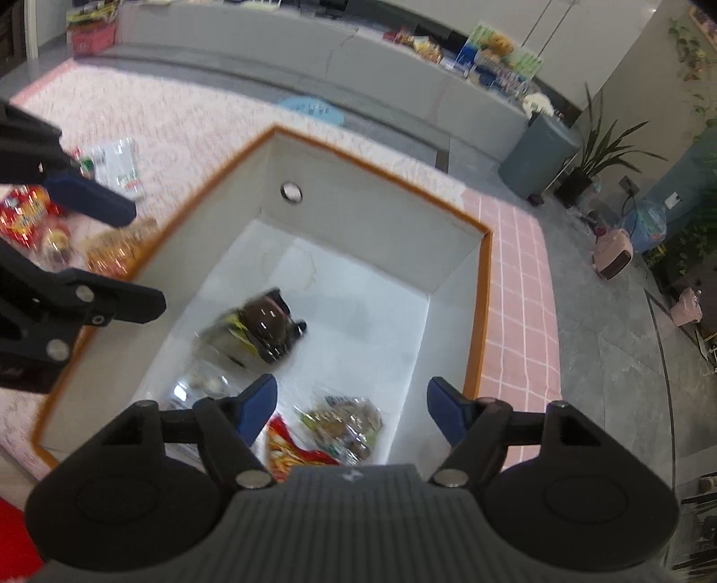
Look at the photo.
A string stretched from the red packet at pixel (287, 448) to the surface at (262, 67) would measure 173.5 cm.
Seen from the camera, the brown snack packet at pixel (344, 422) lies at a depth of 25.4 cm.
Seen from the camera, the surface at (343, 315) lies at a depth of 31.1 cm.
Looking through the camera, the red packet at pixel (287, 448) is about 22.4 cm away.
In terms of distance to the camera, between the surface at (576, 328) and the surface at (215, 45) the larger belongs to the surface at (215, 45).
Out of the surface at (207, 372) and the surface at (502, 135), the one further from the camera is the surface at (502, 135).
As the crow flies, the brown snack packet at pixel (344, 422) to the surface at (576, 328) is 112.5 cm.
